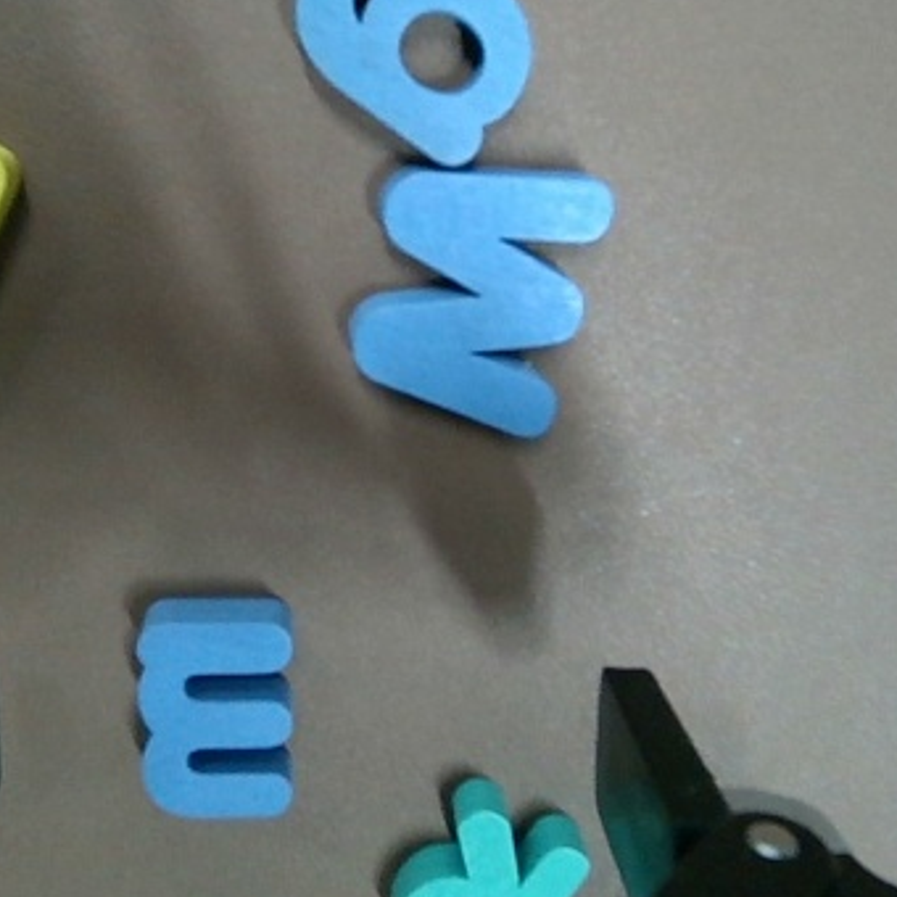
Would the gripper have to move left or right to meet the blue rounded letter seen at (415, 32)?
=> Easy: right.
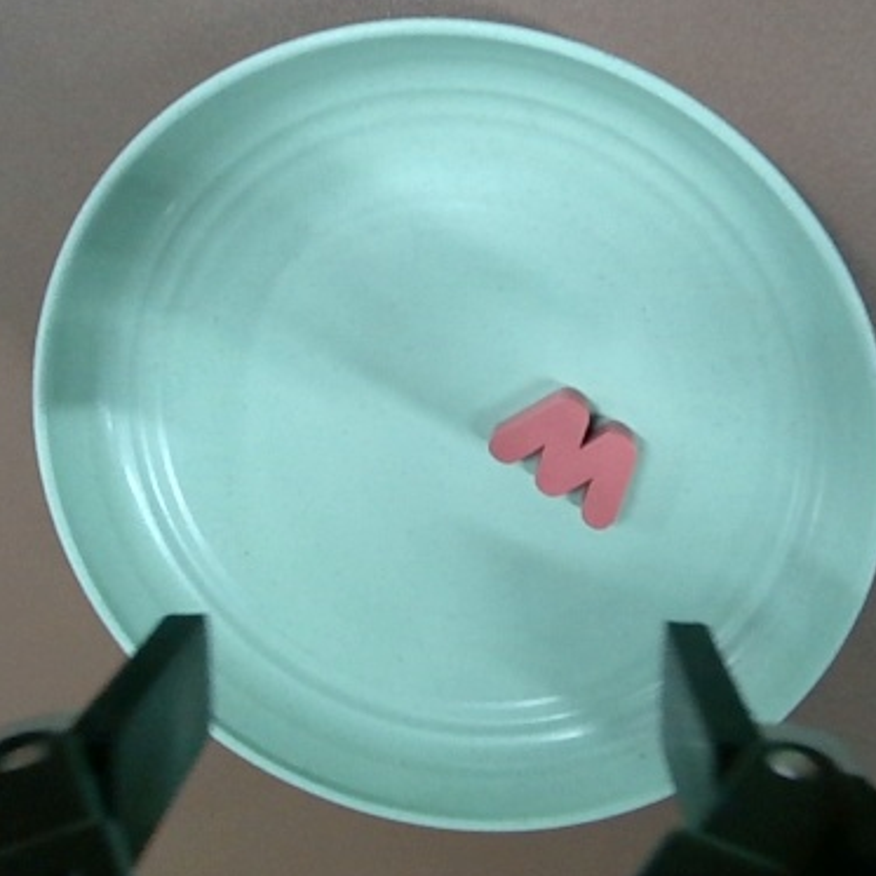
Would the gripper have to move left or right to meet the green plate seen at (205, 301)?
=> Easy: left.
